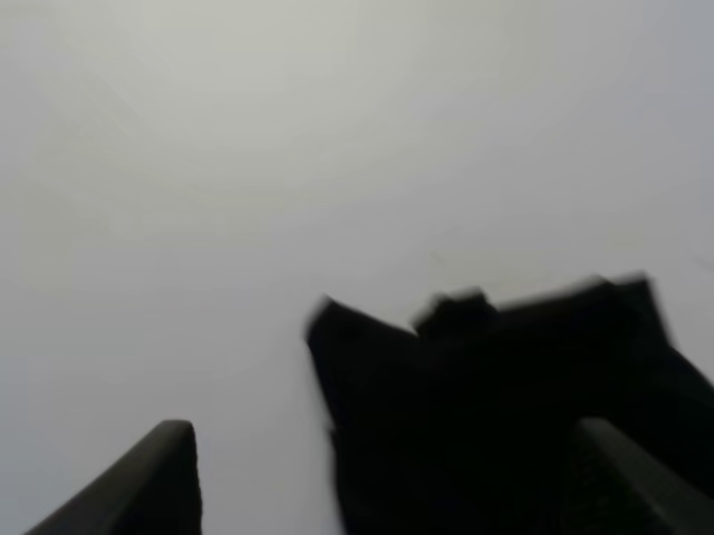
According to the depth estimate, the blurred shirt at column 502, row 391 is 29 cm from the camera.
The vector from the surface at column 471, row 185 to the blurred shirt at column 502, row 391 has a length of 9 cm.
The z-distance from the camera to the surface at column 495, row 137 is 32 cm.
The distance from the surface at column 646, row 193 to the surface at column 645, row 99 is 5 cm.
